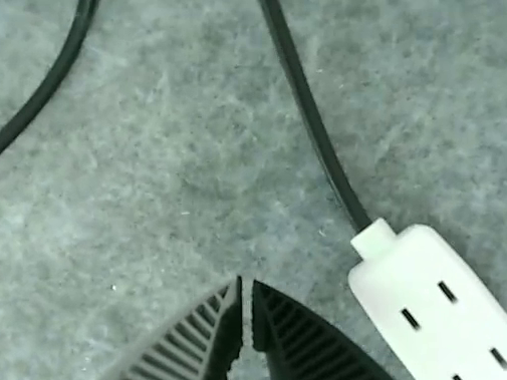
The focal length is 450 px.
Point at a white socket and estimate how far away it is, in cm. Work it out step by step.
Location: (442, 321)
Edge pixels: (391, 347), (479, 279)
Span in pixels = sqrt((479 - 391)**2 + (347 - 279)**2) = 111 px
Actual span ~ 3.0 cm
Depth = focal length * actual span / span in pixels = 450 * 3.0 / 111 = 12.2 cm
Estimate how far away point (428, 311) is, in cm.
12.3
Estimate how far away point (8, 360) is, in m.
0.150
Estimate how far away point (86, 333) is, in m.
0.149
